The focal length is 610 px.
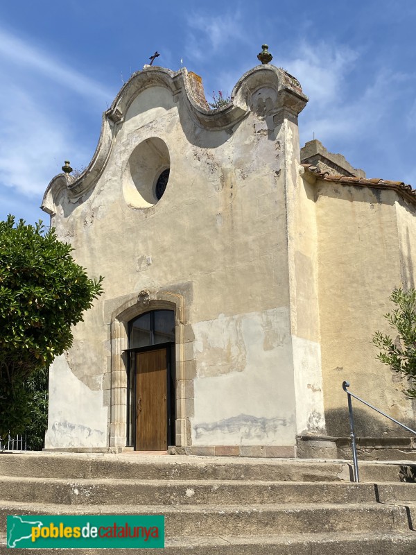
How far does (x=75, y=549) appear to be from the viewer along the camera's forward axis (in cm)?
475

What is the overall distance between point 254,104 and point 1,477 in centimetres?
768

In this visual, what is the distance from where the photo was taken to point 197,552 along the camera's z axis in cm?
472

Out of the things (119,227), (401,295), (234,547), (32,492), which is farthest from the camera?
(119,227)

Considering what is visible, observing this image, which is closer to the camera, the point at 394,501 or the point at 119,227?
the point at 394,501

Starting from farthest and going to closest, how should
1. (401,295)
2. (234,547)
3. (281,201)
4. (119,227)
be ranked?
(119,227), (281,201), (401,295), (234,547)

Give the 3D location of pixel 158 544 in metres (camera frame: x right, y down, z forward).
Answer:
(-0.39, 2.11, 4.80)

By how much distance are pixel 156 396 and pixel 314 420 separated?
3.41 meters

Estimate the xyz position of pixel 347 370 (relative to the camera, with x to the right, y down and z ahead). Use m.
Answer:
(2.30, 1.54, 10.02)

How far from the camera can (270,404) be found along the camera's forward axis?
9.81 metres

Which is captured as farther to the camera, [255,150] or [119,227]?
[119,227]

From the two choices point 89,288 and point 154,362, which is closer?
point 89,288

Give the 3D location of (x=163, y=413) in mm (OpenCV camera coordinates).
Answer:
(-860, 2608, 11656)

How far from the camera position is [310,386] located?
999cm

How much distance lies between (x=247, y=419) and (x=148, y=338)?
3183 millimetres

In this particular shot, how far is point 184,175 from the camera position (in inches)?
474

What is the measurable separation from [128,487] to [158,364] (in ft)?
20.9

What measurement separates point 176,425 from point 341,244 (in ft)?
14.4

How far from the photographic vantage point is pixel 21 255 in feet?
27.6

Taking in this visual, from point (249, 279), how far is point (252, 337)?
102 centimetres

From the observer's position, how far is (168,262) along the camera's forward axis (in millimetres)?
11898

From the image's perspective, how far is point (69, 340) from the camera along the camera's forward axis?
30.4ft

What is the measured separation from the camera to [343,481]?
6.62 metres
